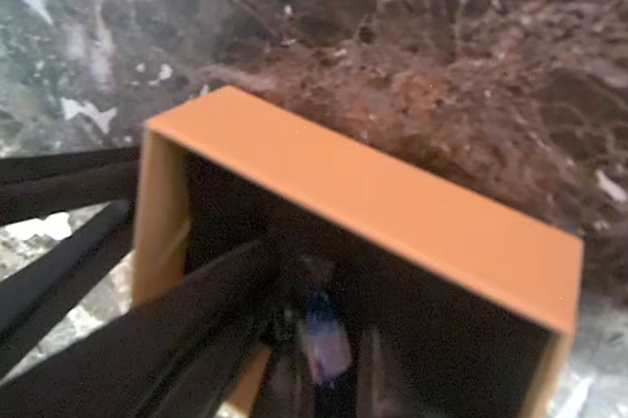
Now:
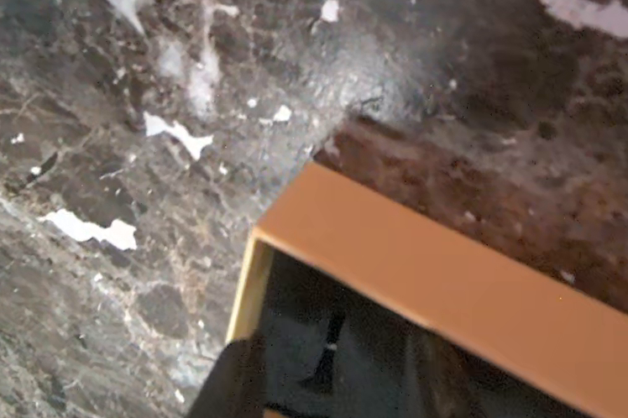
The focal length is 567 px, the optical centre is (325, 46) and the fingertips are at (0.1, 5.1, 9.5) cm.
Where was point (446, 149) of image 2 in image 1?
[294, 73]
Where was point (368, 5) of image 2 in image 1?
out of view
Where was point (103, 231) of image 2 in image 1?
[43, 224]
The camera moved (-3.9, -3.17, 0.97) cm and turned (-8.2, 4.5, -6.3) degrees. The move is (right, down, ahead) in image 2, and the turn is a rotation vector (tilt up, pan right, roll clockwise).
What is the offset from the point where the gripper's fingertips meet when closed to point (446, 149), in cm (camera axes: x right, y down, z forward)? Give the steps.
Same point in image 1: (294, 73)
Lens distortion: small
With the camera's turn undone = (294, 73) rotated by (8.2, -4.5, 6.3) degrees = (251, -14)
Shift in x = 251 - 446 = -195 px
Pixels from centre = 251 - 325 = -74 px
Depth = (focal length * move right - pixels from centre * move ahead) / shift = (567 * (-3.9) - (-74) * 0.97) / (-195) = (-2211.3 - (-71.78)) / (-195) = -2139.52 / (-195) = 11.0 cm
Right of the camera = (x - centre x) * depth / focal length = (446 - 325) * 11.0 / 567 = 2.3 cm
Down from the camera = (y - centre y) * depth / focal length = (149 - 46) * 11.0 / 567 = 2.0 cm
Offset = (right, down, depth) - fingertips = (2.3, 2.0, 11.0) - (0.1, 5.1, 9.5) = (2.2, -3.1, 1.5) cm
Would closing now pinch that exact spot? no
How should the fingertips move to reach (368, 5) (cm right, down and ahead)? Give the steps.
Same point in image 1: out of view, so can't triangulate
Estimated depth: about 10.7 cm
Right of the camera = (x - centre x) * depth / focal length = (368 - 325) * 10.7 / 567 = 0.8 cm
Down from the camera = (y - centre y) * depth / focal length = (5 - 46) * 10.7 / 567 = -0.8 cm
Offset = (right, down, depth) - fingertips = (0.8, -0.8, 10.7) - (0.1, 5.1, 9.5) = (0.7, -5.9, 1.2) cm
Would closing now pinch that exact spot? no
